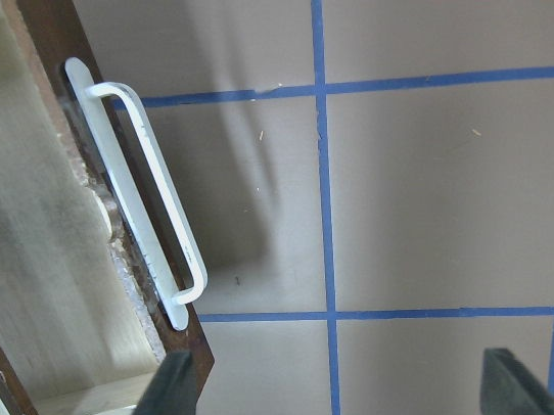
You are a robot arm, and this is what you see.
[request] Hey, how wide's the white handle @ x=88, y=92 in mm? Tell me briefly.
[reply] Something like 37 millimeters.
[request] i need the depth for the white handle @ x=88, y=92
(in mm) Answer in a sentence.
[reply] The white handle @ x=88, y=92 sits about 315 millimeters away.
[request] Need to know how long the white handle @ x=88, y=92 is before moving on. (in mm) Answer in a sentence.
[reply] It comes to about 162 millimeters.
